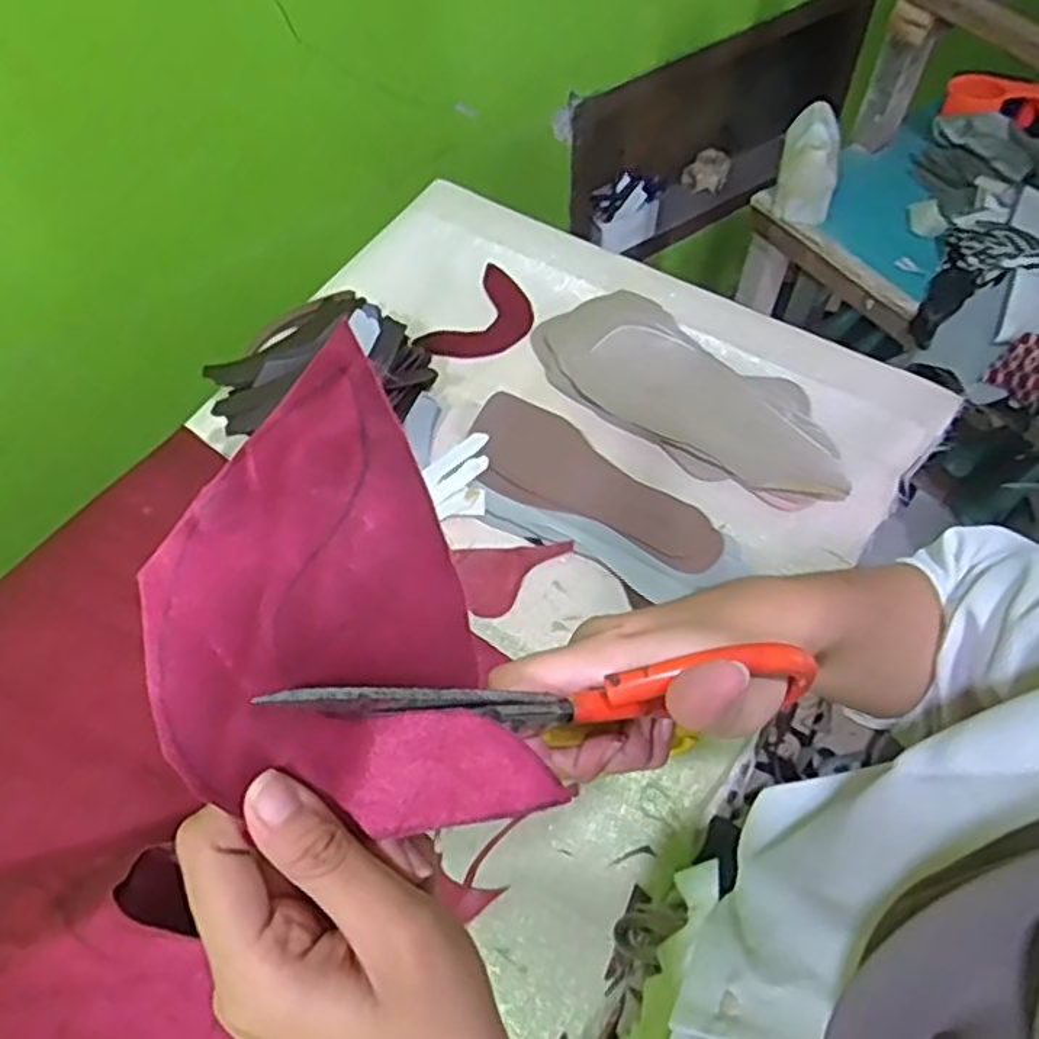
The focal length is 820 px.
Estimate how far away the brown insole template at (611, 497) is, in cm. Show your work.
Edge pixels: (470, 428), (723, 546)
Real size ~ 25.2 cm
Size in the image = sqrt((723 - 470)**2 + (546 - 428)**2) = 279 px
Depth = focal length * real size / size in the image = 820 * 25.2 / 279 = 74.1 cm
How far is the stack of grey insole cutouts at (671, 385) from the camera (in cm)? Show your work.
Edge pixels: (549, 319), (849, 492)
Real size ~ 32.7 cm
Size in the image = sqrt((849 - 549)**2 + (492 - 319)**2) = 346 px
Depth = focal length * real size / size in the image = 820 * 32.7 / 346 = 77.5 cm
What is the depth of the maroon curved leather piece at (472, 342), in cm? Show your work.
Edge pixels: (509, 275), (432, 356)
Real size ~ 11.7 cm
Size in the image = sqrt((509 - 432)**2 + (356 - 275)**2) = 112 px
Depth = focal length * real size / size in the image = 820 * 11.7 / 112 = 85.7 cm
